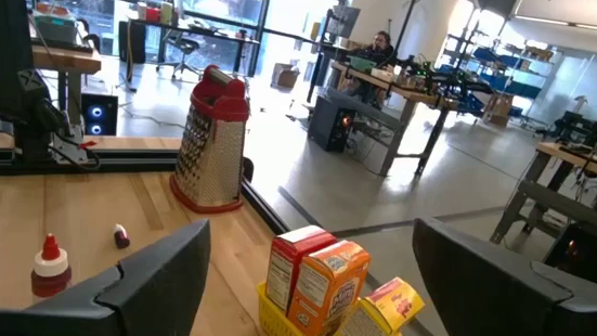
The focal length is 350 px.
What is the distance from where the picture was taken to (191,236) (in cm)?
9.0

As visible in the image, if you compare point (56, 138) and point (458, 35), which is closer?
point (56, 138)

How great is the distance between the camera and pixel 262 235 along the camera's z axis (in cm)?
62.6

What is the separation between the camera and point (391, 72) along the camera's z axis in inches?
140.20

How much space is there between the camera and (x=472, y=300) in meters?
0.081

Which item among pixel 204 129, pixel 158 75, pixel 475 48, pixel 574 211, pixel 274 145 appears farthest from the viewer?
pixel 475 48

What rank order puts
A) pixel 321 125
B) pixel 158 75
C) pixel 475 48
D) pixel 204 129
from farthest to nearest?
pixel 475 48
pixel 158 75
pixel 321 125
pixel 204 129

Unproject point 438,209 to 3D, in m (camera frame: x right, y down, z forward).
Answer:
(1.194, 0.357, 3.051)

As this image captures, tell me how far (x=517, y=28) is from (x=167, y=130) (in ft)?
15.914

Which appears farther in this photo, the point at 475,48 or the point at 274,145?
the point at 475,48

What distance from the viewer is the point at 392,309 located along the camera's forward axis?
343 mm

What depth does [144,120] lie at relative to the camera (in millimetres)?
3049

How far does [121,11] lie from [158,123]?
160.9 centimetres

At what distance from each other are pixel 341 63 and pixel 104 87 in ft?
7.685

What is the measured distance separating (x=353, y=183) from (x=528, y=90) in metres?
3.368

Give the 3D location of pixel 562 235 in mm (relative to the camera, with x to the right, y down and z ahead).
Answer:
(1638, 421, 2214)

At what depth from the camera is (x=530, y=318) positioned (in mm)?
65

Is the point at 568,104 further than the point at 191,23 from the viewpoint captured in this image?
Yes

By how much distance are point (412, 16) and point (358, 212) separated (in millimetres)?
2898

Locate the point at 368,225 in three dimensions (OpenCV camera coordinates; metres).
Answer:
(0.491, 0.407, 2.490)

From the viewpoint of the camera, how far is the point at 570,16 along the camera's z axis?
14.914ft

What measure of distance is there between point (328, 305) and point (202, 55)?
173.88 inches

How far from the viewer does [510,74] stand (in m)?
4.838
